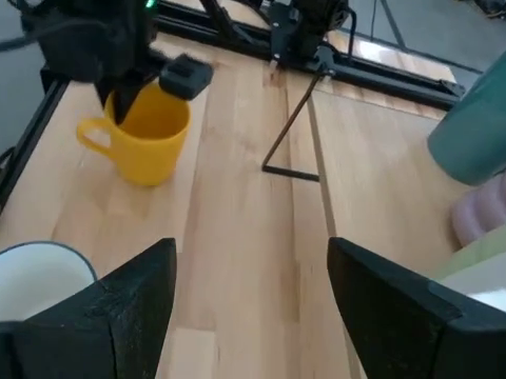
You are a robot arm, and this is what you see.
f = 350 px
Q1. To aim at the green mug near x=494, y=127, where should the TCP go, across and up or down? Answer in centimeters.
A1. 23 centimeters right and 0 centimeters up

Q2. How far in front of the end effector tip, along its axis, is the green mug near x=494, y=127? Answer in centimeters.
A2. 21 centimeters

